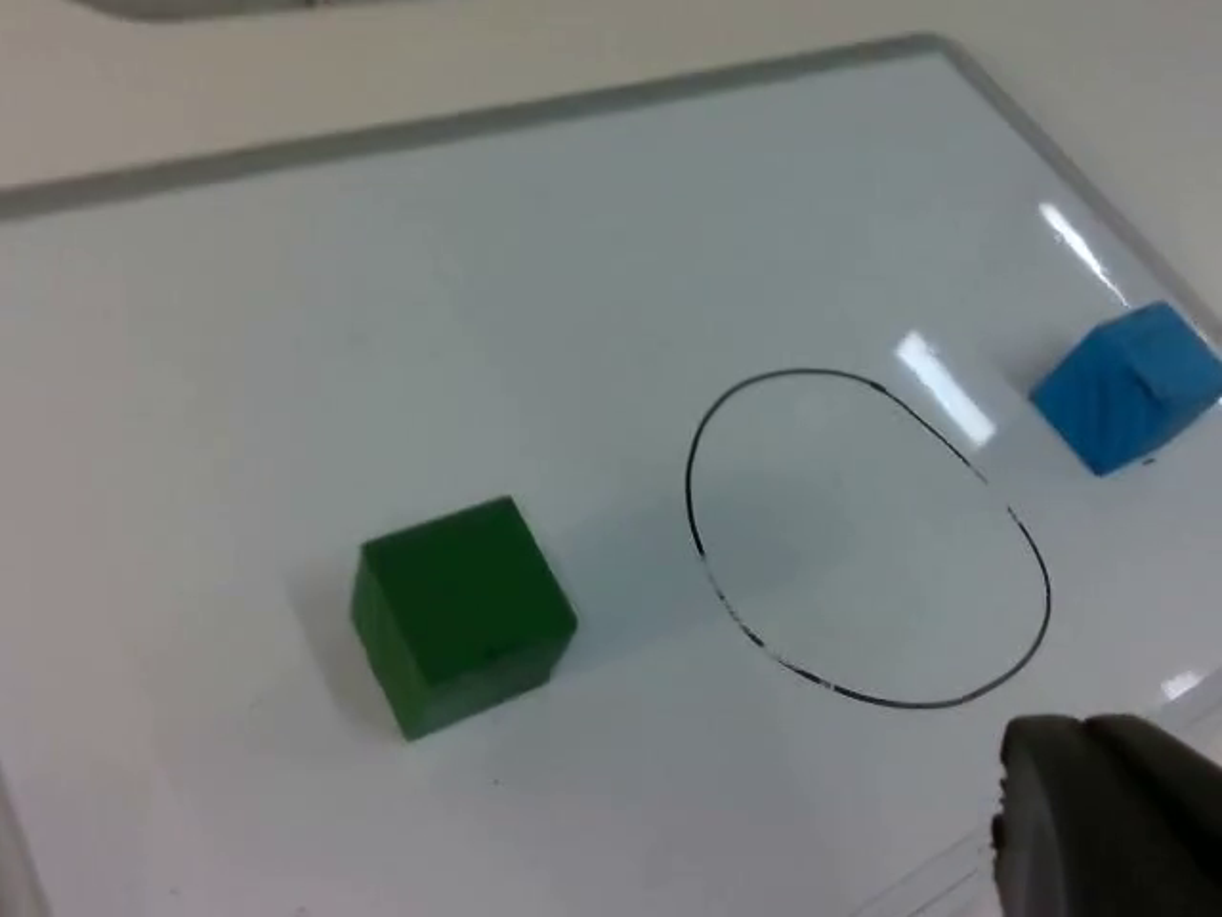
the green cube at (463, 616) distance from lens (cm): 33.3
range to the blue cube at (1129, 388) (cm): 48.5
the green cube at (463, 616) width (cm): 6.5
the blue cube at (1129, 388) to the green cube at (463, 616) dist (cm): 30.6
